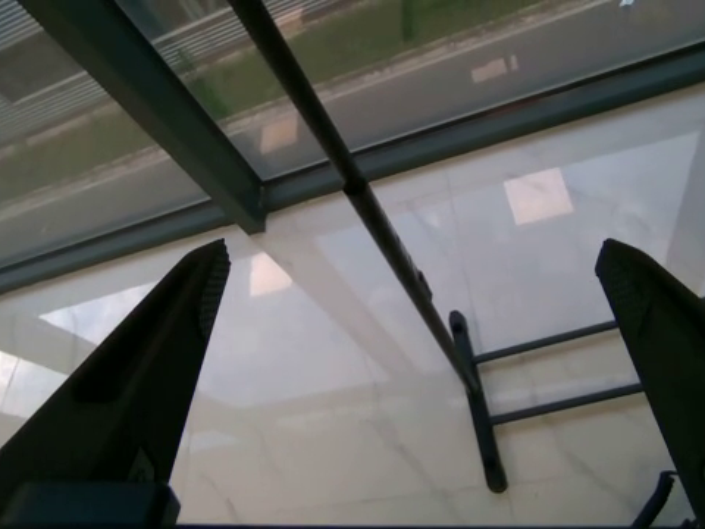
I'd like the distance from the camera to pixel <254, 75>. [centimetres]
That's 129.2 centimetres.
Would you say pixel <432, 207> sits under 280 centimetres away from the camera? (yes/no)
Yes
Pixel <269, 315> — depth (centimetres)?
Estimated at 140.9 centimetres.
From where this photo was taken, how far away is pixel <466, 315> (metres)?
Maybe 1.204 metres.
